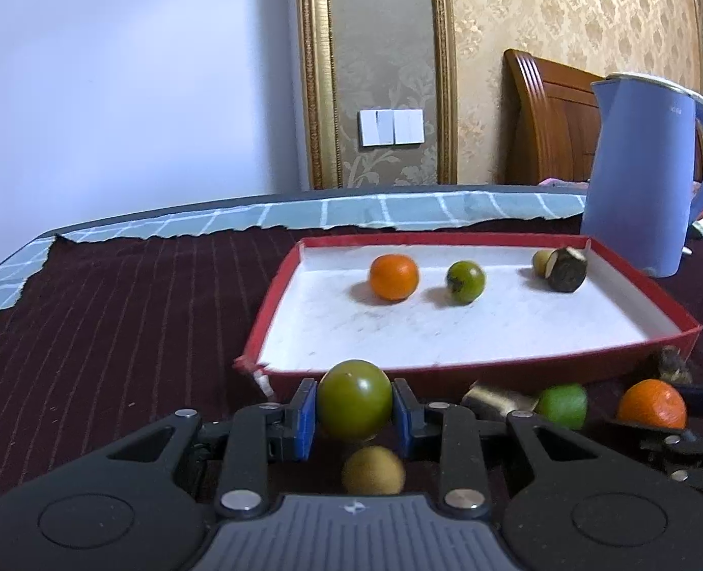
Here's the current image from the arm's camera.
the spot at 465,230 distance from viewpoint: 0.45 m
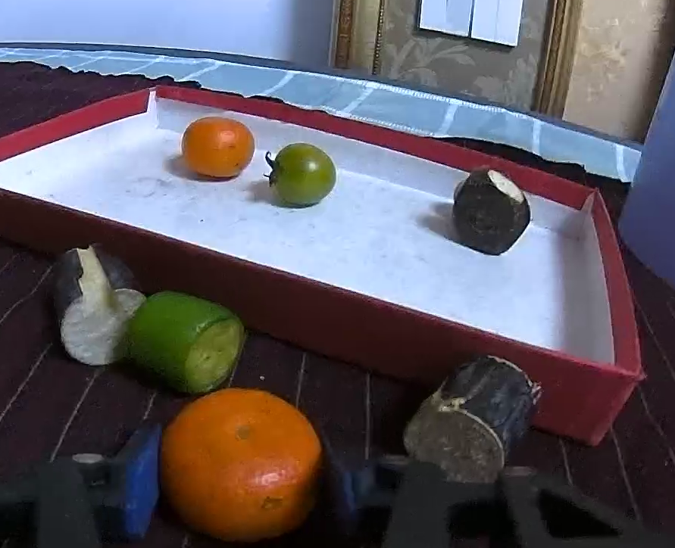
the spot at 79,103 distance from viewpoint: 0.45 m
